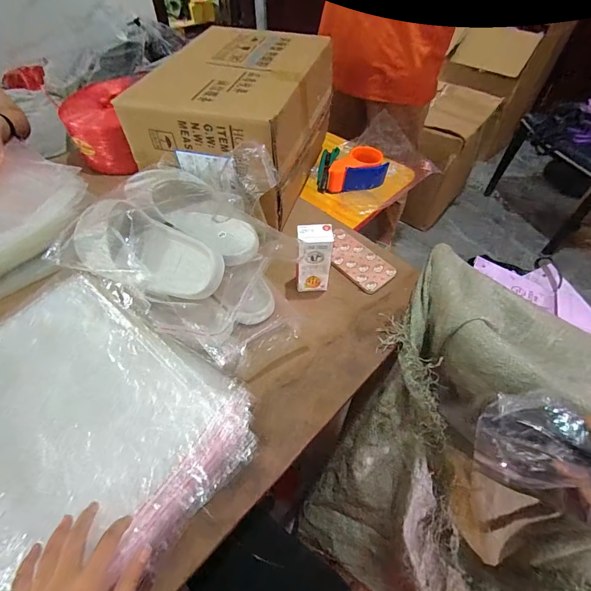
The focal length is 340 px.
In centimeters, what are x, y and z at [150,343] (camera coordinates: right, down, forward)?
(-20.9, 6.9, 48.7)

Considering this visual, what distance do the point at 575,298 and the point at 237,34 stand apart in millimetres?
895

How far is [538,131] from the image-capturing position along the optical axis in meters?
1.35

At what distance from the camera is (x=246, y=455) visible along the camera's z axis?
0.46m

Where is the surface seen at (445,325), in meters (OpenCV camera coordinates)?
(0.234, 0.046, 0.527)

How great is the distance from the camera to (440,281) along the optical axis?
1.817 feet

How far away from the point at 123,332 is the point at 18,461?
188 mm

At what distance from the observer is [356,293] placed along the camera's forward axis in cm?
60.9

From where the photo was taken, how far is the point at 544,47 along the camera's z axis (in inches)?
60.40

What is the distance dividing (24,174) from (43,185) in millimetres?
74

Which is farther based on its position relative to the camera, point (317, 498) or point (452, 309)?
point (317, 498)

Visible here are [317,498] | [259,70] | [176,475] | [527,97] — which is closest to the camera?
[176,475]

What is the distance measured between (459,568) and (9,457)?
72.4cm

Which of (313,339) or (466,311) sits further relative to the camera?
(313,339)

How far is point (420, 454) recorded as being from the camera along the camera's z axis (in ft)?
2.02

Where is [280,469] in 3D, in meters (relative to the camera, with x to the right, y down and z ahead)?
(-0.020, 0.234, 0.452)

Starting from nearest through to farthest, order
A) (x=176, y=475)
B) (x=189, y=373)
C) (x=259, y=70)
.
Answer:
(x=176, y=475)
(x=189, y=373)
(x=259, y=70)

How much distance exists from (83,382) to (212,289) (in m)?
0.22

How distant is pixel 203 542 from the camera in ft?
1.34

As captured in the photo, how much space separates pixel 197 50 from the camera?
0.66 m

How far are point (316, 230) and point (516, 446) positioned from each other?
1.190 ft

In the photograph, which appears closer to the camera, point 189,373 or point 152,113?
point 189,373

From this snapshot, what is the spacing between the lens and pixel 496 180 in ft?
5.30
